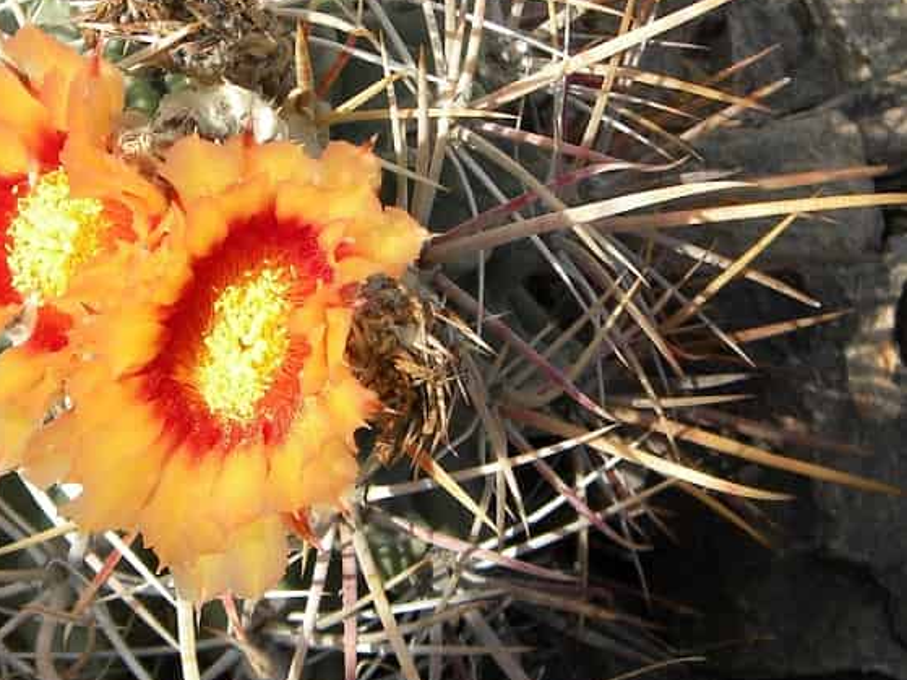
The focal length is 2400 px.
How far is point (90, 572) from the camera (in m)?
0.388
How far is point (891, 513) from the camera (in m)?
0.477
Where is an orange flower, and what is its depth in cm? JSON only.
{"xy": [232, 364], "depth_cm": 31.8}
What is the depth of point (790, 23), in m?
0.513
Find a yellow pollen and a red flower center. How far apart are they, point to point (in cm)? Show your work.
Yellow pollen: pixel (245, 343), depth ≈ 31.8 cm
Red flower center: pixel (237, 336), depth ≈ 31.8 cm
Difference across the image ≈ 0.1 cm
Depth difference = 31.8 − 31.8 = 0.0 cm
Total distance = √(difference across the image² + depth difference²) = √(0.1² + 0.0²) = 0.1 cm
